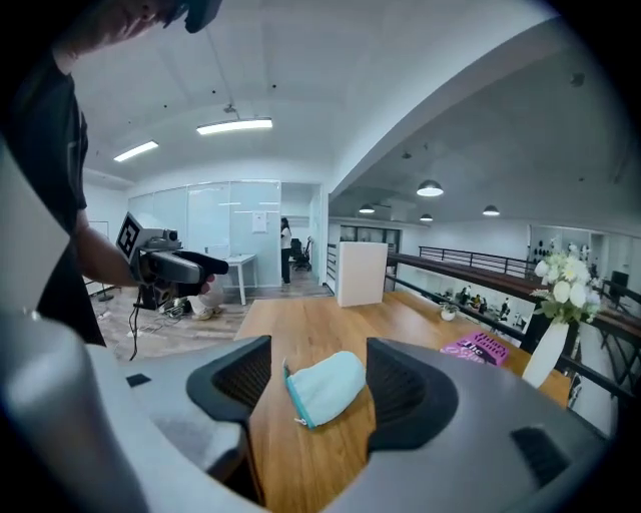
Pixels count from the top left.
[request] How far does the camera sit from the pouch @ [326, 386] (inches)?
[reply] approximately 10.9 in
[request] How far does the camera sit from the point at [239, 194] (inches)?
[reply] approximately 111.3 in
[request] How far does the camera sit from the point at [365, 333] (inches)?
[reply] approximately 20.5 in
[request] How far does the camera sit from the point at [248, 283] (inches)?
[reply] approximately 122.8 in
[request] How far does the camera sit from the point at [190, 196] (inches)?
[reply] approximately 102.0 in
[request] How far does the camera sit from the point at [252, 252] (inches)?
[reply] approximately 120.3 in
